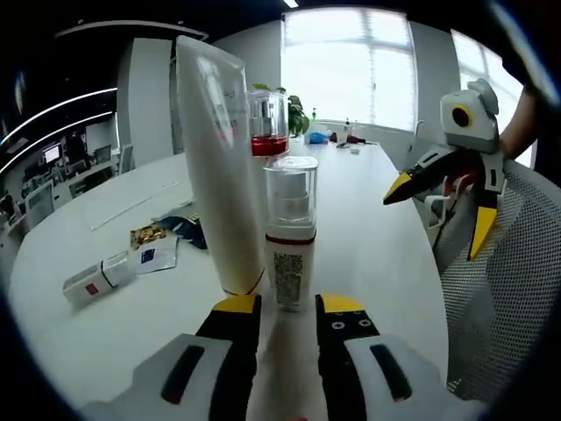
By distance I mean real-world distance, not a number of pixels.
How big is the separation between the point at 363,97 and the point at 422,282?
7.673 ft

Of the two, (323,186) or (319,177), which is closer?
(323,186)

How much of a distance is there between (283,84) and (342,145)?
174.3 cm

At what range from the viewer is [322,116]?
2.128 m

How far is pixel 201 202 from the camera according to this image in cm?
8.8

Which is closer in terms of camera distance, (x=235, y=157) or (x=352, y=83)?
(x=235, y=157)

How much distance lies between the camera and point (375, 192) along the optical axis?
0.381 metres

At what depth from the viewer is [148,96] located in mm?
1776

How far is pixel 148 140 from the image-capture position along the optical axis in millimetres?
2063

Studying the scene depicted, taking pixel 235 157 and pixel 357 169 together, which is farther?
pixel 357 169

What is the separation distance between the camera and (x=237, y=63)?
8.0 centimetres

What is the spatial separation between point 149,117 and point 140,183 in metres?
2.435

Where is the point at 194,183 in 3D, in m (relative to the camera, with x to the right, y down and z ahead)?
(-0.044, -0.013, 0.082)

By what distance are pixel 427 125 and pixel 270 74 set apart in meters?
2.141

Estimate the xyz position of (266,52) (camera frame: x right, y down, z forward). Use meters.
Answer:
(-0.242, -2.235, 1.909)

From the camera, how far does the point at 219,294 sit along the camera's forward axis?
0.157 metres

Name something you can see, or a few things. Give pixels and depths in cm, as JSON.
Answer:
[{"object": "white table", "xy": [394, 254], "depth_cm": 19.9}, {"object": "small pump bottle", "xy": [290, 232], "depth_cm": 9.7}]

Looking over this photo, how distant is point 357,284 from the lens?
16.5cm
